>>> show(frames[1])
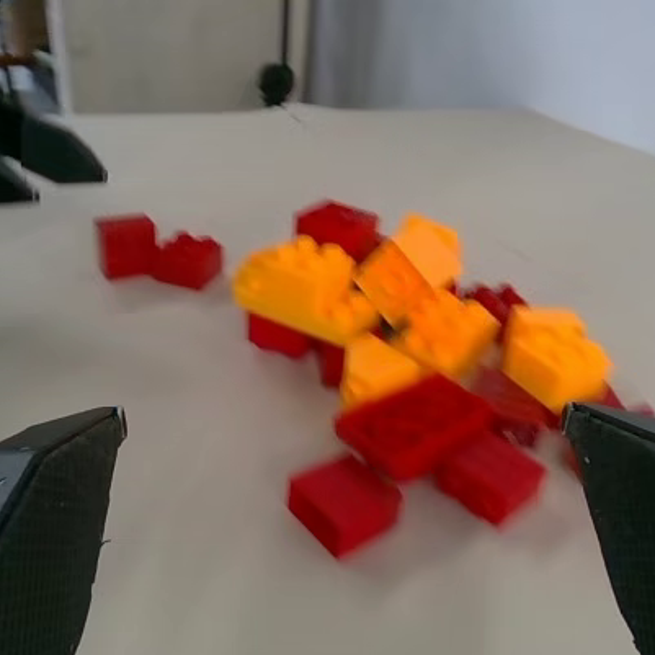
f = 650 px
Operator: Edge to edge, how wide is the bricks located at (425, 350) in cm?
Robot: 4 centimeters
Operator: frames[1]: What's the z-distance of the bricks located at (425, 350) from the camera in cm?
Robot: 29 centimeters
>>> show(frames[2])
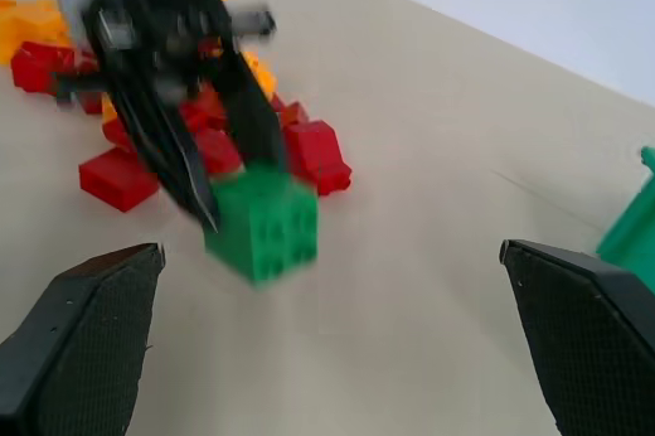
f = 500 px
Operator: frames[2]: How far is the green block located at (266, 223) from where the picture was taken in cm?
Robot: 19 centimeters
